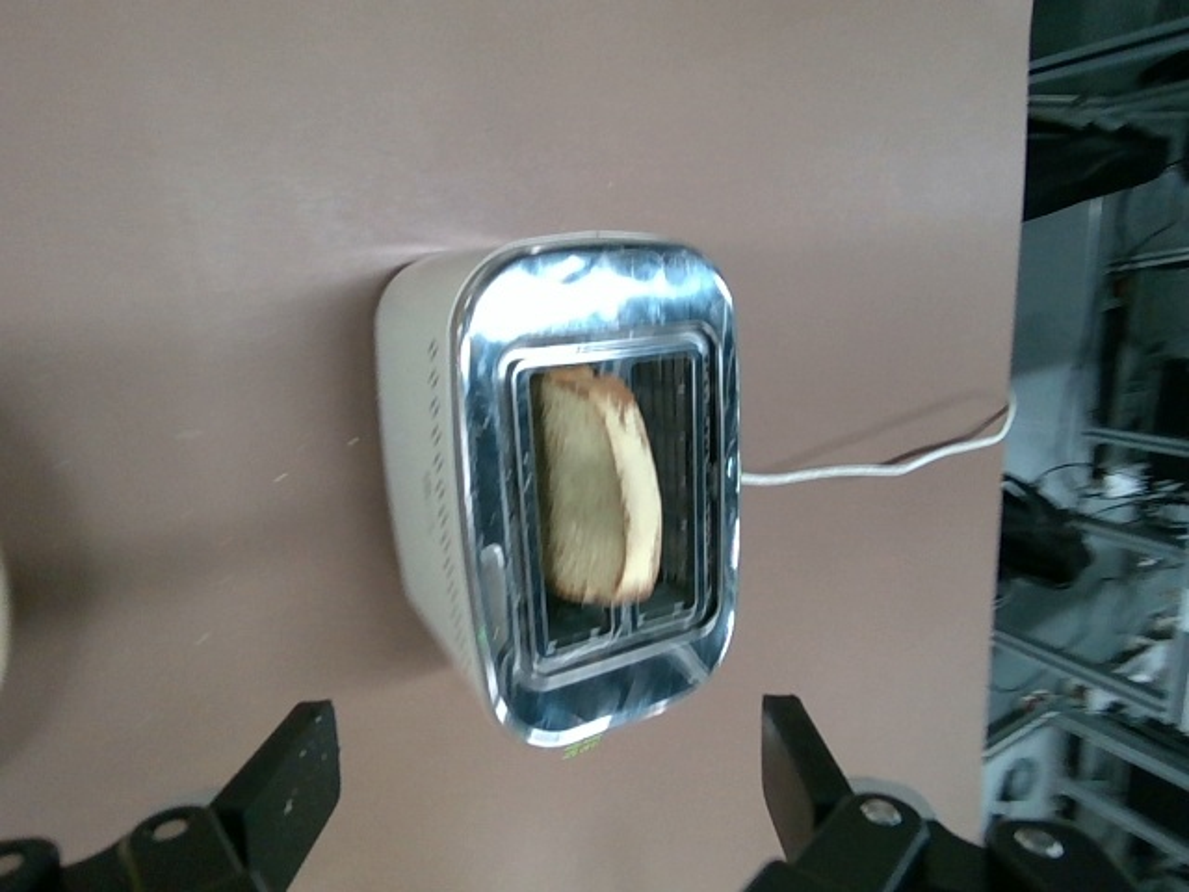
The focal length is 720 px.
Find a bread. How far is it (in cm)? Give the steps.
Location: (601, 493)
Edges: (592, 371), (607, 604)
Size in the image = √((607 - 592)² + (604 - 371)²) = 233 px
Real size ≈ 10.3 cm
Distance from the camera = focal length · real size / size in the image = 720 · 10.3 / 233 = 31.8 cm
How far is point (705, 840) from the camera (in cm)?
68.6
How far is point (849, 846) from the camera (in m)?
0.10
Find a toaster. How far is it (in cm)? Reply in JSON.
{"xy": [472, 324], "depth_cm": 30.0}
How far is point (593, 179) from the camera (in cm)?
50.6
